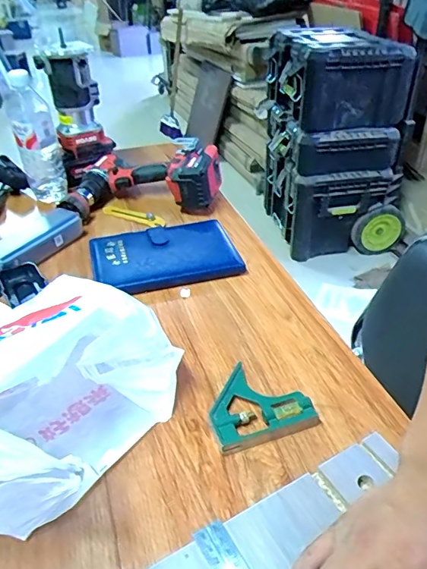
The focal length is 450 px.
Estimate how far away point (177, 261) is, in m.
0.675
